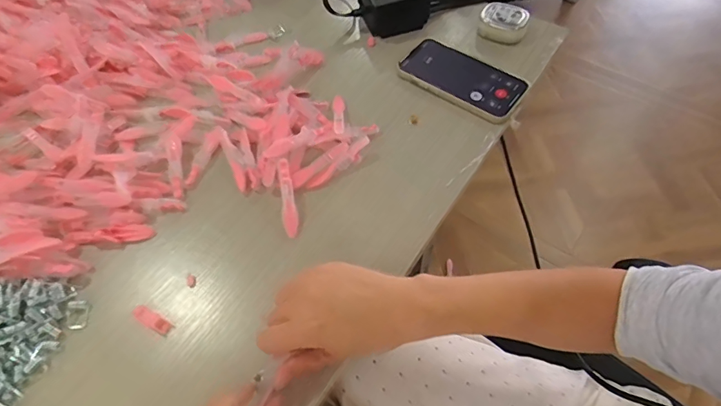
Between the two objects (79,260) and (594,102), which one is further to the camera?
(594,102)

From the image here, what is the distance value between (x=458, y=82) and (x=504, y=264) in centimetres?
84.2

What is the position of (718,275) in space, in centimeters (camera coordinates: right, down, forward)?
(24.2, 4.9, 30.0)

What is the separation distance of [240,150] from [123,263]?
153 mm

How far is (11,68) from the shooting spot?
1.669 feet

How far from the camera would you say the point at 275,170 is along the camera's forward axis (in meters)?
0.45

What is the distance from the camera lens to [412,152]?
0.47 meters

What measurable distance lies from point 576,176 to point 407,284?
1.20 metres

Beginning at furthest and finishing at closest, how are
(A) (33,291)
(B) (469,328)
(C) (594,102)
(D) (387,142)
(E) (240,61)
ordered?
(C) (594,102)
(E) (240,61)
(D) (387,142)
(A) (33,291)
(B) (469,328)

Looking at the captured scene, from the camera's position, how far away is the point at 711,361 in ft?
0.91

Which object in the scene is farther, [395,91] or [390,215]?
[395,91]

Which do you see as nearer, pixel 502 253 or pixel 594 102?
pixel 502 253

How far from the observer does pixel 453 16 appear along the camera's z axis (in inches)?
22.59

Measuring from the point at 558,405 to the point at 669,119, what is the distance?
56.20 inches

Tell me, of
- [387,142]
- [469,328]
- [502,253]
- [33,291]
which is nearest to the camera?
[469,328]

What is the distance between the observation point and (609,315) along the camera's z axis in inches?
14.12

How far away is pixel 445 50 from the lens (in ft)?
1.76

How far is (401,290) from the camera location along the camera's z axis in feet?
1.10

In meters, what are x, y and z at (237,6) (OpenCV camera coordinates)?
(-0.168, -0.270, 0.612)

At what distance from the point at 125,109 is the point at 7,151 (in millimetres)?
130

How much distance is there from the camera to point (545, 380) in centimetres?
46.0

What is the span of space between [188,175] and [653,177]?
1394mm

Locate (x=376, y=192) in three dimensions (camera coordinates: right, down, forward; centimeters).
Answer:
(1.6, -1.1, 45.2)
